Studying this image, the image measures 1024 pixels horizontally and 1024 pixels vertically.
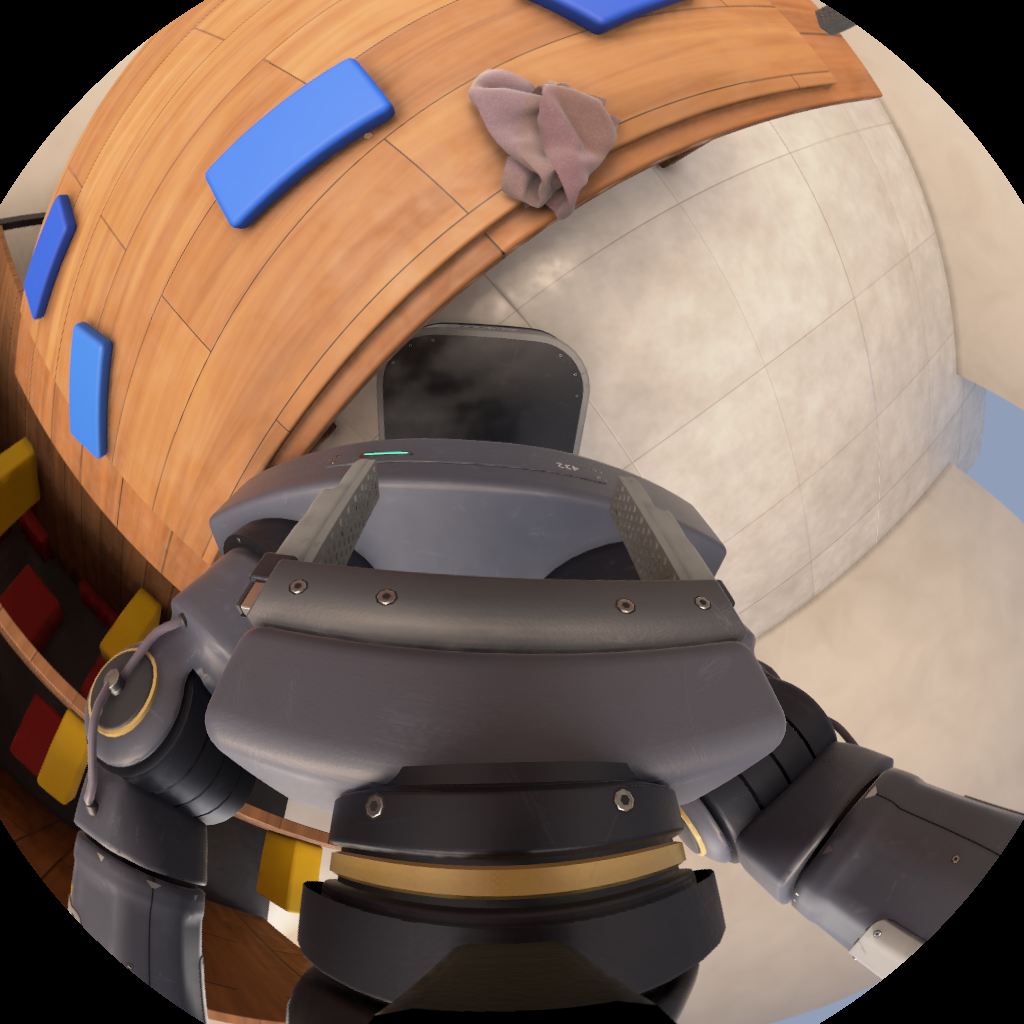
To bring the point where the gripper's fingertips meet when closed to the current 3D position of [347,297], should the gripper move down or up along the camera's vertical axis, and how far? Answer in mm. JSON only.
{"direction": "up", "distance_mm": 168}

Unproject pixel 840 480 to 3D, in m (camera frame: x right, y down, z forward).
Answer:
(1.552, -0.149, 1.195)

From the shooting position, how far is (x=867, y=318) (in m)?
0.784

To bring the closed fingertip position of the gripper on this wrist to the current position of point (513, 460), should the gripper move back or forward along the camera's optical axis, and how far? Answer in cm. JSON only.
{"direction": "forward", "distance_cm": 9.9}

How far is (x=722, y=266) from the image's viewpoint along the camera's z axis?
77.4 centimetres

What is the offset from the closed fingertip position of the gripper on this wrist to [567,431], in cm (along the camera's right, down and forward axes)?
(13.4, -17.2, 64.1)

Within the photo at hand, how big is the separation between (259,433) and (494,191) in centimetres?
31.5

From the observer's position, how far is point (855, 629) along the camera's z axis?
4.299 feet

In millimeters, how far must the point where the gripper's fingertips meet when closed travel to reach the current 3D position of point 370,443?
168

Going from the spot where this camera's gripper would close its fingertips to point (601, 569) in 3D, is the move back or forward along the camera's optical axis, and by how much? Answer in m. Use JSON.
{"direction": "forward", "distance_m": 0.084}

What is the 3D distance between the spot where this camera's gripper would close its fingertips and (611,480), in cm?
14.3

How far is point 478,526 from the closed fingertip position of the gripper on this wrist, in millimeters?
88

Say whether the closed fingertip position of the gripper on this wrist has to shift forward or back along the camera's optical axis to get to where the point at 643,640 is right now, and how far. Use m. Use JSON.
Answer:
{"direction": "back", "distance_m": 0.098}

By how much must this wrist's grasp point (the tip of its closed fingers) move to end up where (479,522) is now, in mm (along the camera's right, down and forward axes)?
(-16, 19, 82)

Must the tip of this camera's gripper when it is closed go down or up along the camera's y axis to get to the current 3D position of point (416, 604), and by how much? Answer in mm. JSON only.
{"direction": "down", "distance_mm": 31}

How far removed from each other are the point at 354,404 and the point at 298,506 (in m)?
0.878

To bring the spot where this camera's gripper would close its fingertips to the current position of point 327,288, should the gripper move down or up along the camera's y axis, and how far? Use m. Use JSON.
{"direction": "up", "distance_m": 0.178}

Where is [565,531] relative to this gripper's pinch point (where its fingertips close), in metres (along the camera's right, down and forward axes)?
(0.045, 0.026, 0.089)

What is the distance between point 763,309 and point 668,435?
564 mm

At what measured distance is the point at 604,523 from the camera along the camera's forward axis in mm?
251
